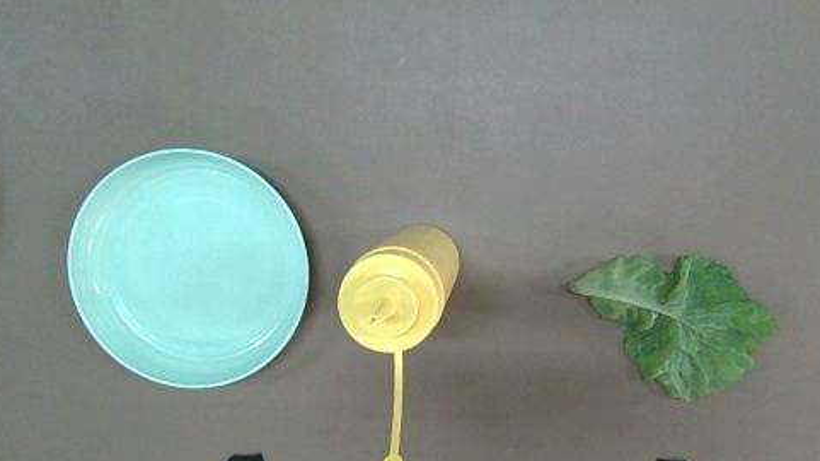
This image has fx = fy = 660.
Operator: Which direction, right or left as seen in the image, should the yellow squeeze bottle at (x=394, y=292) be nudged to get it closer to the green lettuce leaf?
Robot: right
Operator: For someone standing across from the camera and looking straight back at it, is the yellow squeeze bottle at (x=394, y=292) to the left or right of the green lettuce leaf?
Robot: right
